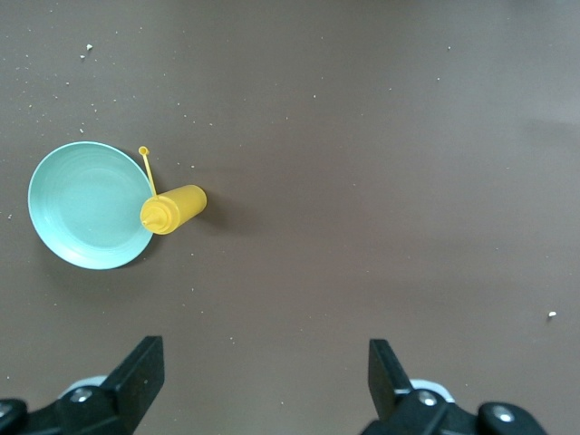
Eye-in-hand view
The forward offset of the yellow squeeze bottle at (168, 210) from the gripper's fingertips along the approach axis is 0.248 meters.
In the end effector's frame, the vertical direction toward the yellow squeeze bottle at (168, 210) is up.
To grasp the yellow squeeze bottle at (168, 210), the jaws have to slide left.
